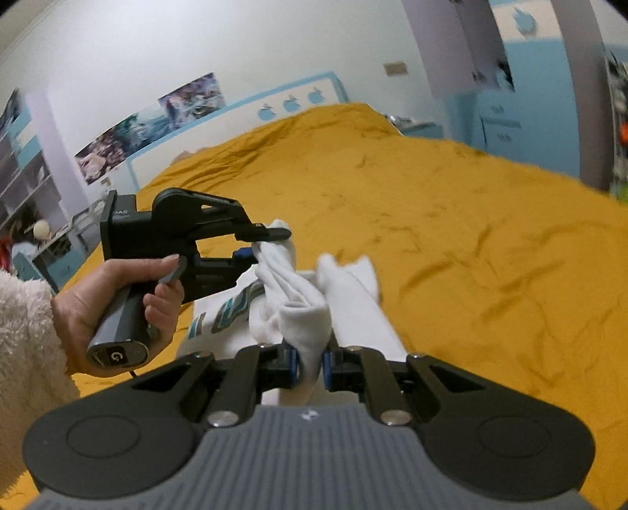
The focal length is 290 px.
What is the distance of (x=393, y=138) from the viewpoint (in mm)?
1114

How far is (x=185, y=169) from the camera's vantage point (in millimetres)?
1610

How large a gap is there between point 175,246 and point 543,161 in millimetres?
1781

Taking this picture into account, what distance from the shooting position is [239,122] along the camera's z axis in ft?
6.00

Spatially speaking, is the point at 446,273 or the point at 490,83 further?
the point at 490,83

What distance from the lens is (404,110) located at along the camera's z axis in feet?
6.24

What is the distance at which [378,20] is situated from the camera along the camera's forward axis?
1.53 meters

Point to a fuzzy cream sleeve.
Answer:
[23, 353]

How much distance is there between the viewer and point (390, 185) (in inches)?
24.25

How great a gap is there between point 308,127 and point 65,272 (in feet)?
6.86

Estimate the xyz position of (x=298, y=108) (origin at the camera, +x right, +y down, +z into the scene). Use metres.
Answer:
(-0.092, -1.086, 1.820)

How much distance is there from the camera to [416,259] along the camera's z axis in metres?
0.34

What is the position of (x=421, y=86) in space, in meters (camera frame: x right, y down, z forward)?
(0.827, -1.370, 1.829)

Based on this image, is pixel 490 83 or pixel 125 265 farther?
pixel 490 83

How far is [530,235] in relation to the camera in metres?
0.29

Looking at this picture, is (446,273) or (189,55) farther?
(189,55)

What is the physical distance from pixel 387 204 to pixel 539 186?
29.4 centimetres

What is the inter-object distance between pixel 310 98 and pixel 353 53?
18.72 inches
